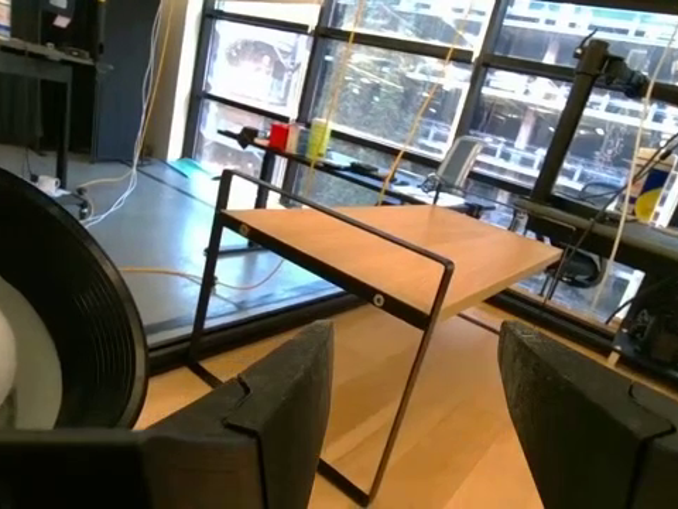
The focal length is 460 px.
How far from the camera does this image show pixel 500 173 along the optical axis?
3139 millimetres

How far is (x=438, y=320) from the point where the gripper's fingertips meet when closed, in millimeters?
168

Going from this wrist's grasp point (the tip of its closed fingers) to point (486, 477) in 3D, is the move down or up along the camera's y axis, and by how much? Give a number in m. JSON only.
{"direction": "down", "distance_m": 0.155}

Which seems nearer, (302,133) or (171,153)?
(302,133)

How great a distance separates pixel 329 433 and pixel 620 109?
2.981 m

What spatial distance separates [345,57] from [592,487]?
3.728 m

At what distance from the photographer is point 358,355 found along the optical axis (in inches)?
19.20

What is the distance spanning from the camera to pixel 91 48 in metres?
2.375

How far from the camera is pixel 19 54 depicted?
213.7 cm

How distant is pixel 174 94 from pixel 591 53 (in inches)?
147.48

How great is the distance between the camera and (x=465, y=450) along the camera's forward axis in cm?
37.8

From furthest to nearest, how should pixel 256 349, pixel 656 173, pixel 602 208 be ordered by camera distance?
pixel 656 173 → pixel 602 208 → pixel 256 349

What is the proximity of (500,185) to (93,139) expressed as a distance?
2.974m

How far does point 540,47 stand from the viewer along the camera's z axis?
2.997 meters

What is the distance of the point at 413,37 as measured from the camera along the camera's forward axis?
328.6 centimetres

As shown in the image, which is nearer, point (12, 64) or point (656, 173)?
point (656, 173)

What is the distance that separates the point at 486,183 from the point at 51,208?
3263 millimetres

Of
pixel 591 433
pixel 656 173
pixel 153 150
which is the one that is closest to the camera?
pixel 591 433

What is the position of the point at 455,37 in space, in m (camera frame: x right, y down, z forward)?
(0.811, -1.504, 3.131)

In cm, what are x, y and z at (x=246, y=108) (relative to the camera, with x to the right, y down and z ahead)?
(-77.0, -122.8, 389.5)

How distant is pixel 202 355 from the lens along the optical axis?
1.370ft

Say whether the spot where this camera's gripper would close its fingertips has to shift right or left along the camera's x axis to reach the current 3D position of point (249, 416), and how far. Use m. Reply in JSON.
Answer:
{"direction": "left", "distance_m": 0.028}

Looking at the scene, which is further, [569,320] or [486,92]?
[486,92]

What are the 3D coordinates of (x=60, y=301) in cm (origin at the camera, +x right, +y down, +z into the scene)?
(-11.5, 2.0, 19.4)

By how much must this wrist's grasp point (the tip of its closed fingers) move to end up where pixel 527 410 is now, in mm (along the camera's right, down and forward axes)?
(21, 11, -21)

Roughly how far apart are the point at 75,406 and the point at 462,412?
13.64 inches

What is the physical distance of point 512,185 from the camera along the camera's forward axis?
311.0cm
